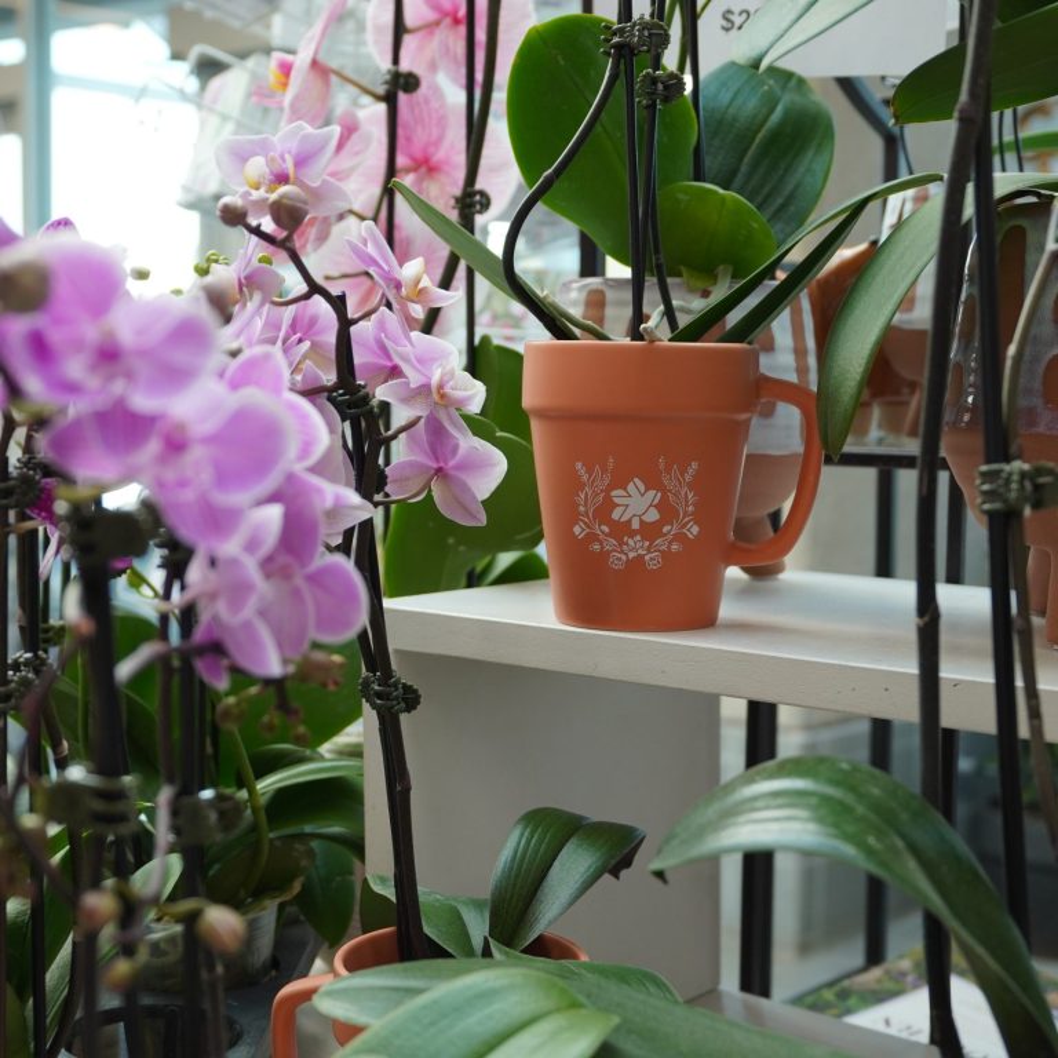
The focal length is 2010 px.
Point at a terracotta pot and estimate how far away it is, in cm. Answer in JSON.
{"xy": [1033, 387], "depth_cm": 83.6}
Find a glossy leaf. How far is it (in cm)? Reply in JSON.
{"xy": [582, 980], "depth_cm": 72.4}
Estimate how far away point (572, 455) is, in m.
0.861
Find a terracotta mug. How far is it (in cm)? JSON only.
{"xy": [365, 960], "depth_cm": 84.5}
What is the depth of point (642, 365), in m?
0.837
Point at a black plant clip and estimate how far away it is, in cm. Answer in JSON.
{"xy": [94, 802], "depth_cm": 60.1}
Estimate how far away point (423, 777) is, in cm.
96.2
